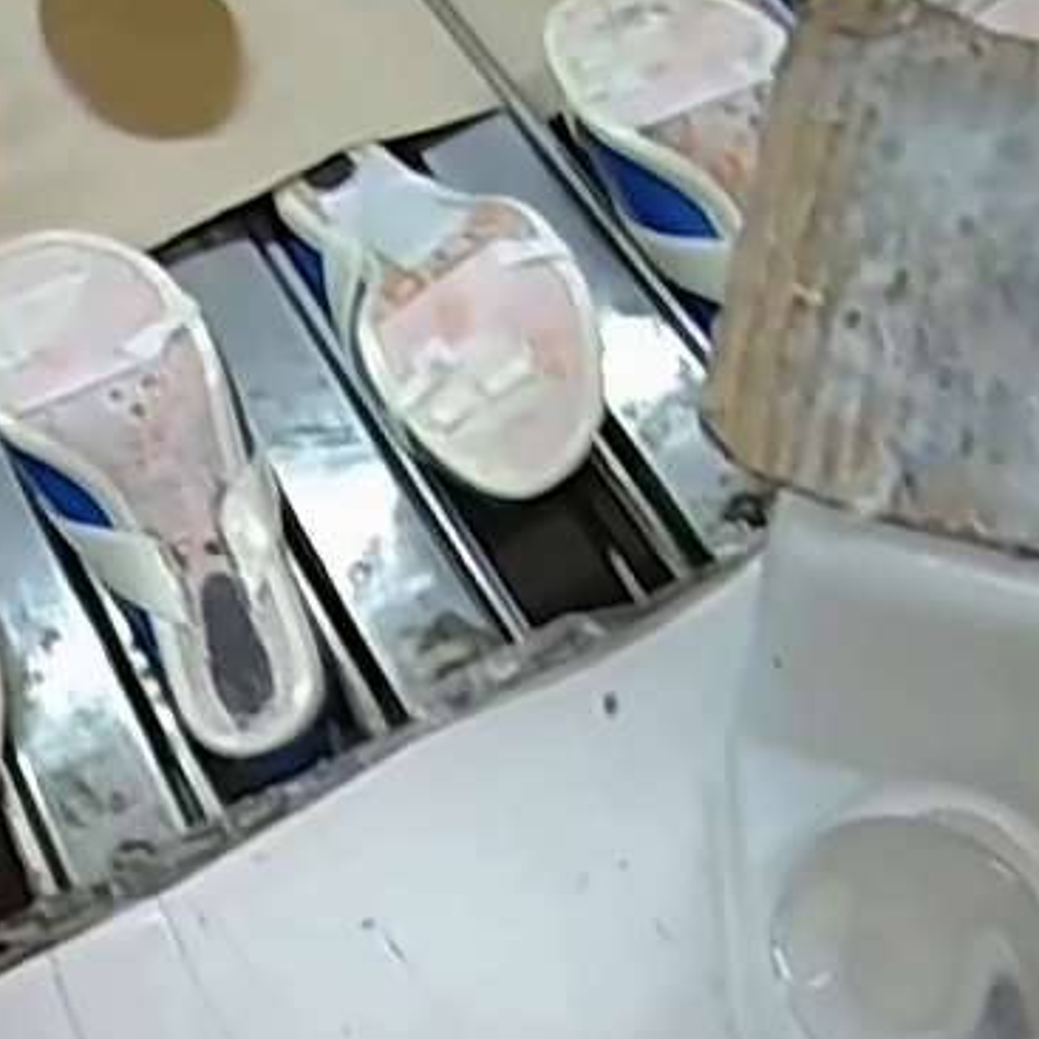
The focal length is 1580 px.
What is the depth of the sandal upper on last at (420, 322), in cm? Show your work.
Edges: (366, 145), (543, 496)
Physical size ≈ 15.5 cm
Size in the image = √((543 - 366)² + (496 - 145)²) = 393 px
Distance = focal length × physical size / size in the image = 1580 × 15.5 / 393 = 62.3 cm
